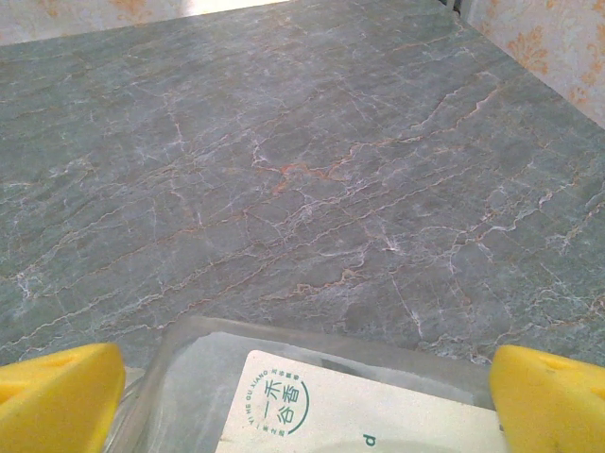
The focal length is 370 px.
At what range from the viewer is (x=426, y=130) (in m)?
0.25

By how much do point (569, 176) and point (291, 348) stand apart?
189mm

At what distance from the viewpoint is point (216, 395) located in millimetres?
144

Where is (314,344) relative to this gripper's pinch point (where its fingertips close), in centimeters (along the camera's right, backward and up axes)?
(0.3, -6.5, -1.7)

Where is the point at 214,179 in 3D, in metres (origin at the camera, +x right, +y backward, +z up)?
(-0.056, -0.226, 0.027)

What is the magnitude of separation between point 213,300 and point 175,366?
3.3cm

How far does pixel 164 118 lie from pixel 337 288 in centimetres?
18.5

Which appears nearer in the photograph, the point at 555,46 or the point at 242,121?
the point at 242,121

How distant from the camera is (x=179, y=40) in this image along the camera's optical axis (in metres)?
0.35

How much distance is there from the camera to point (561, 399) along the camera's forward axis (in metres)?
0.07

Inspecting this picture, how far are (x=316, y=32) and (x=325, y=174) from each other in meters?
0.19

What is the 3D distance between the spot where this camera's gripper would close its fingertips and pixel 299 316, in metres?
0.07

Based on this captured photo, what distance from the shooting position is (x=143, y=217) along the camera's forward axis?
209 millimetres

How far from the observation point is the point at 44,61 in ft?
1.10

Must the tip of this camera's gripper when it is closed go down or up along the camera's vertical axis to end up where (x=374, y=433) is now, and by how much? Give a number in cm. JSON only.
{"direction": "down", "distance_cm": 1.7}

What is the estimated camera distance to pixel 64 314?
17.3 centimetres

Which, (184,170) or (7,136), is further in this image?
(7,136)

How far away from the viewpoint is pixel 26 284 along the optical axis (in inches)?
7.26

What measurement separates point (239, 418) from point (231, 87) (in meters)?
0.26

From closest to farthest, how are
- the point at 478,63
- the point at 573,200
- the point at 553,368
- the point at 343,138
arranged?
the point at 553,368
the point at 573,200
the point at 343,138
the point at 478,63

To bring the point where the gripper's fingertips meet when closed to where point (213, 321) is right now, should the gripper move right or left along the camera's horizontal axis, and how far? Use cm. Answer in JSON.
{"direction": "left", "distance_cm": 4.3}

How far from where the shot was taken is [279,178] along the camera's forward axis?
0.734ft

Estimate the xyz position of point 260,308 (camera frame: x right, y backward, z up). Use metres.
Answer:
(-0.021, -0.171, -0.039)

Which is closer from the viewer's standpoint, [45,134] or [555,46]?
[45,134]

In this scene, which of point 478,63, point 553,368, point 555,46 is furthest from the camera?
point 555,46

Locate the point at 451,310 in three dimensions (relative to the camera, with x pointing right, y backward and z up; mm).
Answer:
(65, -166, -39)

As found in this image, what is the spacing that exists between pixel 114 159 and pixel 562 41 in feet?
1.24
